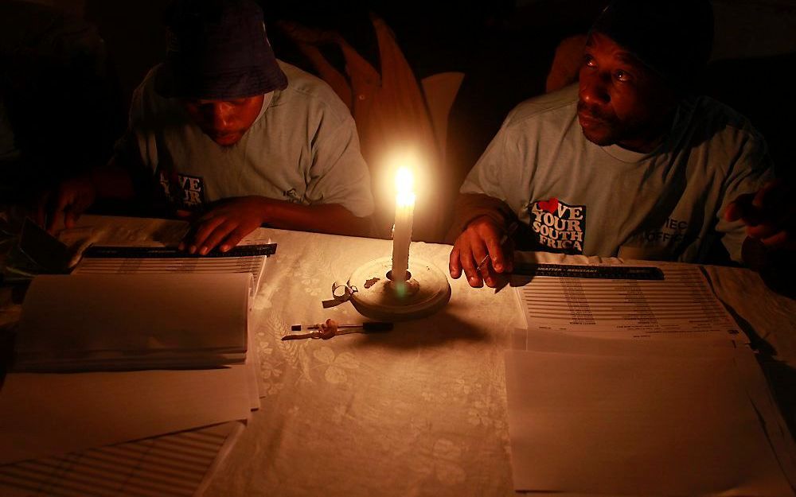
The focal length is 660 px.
Is the candle holder or is the grey t-shirt at pixel column 623, row 180 the farther one from the camera?
Between the candle holder and the grey t-shirt at pixel column 623, row 180, the greater distance from the camera belongs to the grey t-shirt.
Decide: the candle holder or the black ruler at pixel column 173, row 251, larger in actual size.
Taking the candle holder and the black ruler at pixel column 173, row 251 at their real sizes, the bigger is the black ruler.
11 millimeters of clearance, enough for the lit candle? Write 1 for yes and 0 for no.
0
